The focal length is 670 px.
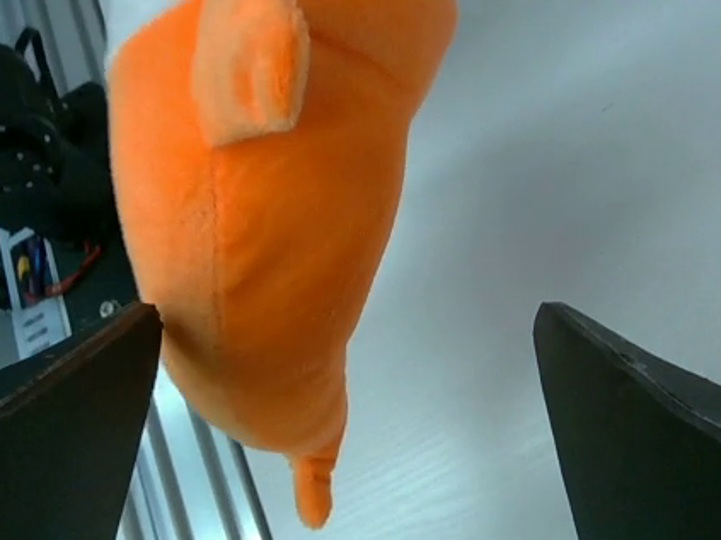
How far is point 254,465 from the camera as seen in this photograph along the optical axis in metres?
0.385

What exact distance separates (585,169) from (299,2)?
0.883ft

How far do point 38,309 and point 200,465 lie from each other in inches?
6.62

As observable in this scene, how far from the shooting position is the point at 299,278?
0.147 meters

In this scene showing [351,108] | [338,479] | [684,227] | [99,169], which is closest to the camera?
[351,108]

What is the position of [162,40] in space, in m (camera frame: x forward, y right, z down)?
(0.138, -0.042, -0.049)

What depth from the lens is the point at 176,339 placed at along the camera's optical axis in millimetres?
153

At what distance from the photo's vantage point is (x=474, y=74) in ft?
1.322

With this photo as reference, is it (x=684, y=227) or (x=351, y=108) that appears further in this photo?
(x=684, y=227)

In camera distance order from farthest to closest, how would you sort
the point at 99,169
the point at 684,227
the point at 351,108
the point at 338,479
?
1. the point at 99,169
2. the point at 338,479
3. the point at 684,227
4. the point at 351,108

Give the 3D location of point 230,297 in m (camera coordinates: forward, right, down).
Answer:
(0.144, -0.028, 0.006)

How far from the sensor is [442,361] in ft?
1.199

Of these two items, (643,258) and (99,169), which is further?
(99,169)

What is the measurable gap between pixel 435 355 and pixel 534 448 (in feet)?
0.228

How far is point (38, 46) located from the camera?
0.478 m

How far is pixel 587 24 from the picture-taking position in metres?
0.387

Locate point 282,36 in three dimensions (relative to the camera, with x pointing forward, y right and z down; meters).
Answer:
(0.119, -0.014, -0.042)

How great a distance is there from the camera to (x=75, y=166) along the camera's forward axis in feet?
1.347

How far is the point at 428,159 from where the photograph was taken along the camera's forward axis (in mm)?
398

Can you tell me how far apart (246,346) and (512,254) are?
24.4 cm

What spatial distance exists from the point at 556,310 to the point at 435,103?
288 mm

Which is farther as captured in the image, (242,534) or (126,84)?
(242,534)

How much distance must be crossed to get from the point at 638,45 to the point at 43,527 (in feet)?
1.254
